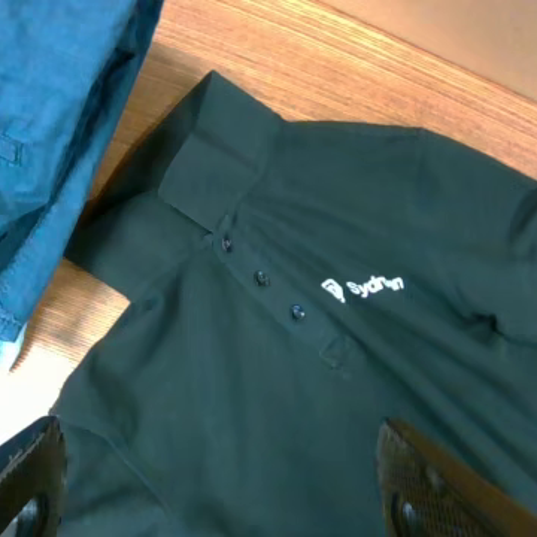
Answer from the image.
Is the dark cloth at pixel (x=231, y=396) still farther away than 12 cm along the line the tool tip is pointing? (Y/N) Y
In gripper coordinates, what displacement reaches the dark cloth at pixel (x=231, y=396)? right: 0.6 cm, down: 17.5 cm, forward: 21.5 cm
